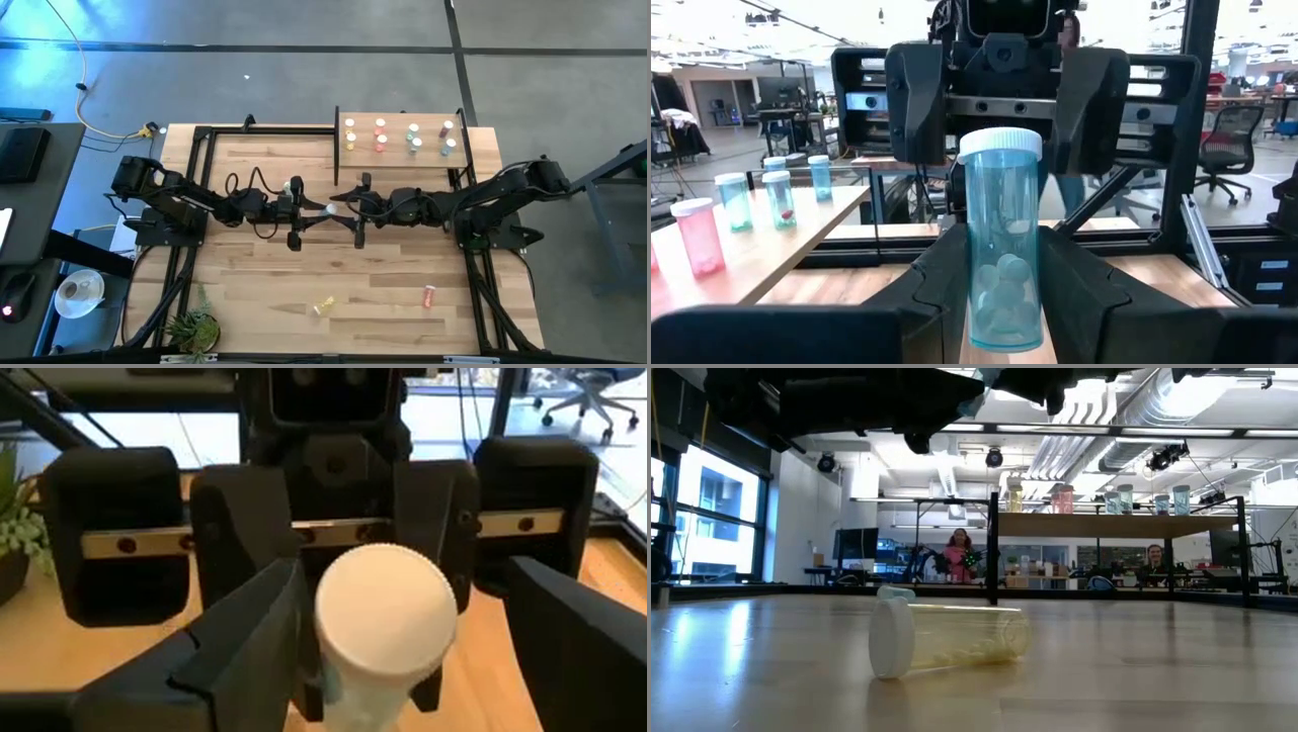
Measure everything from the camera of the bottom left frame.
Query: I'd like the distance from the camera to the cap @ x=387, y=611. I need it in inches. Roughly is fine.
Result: Maybe 4 inches.
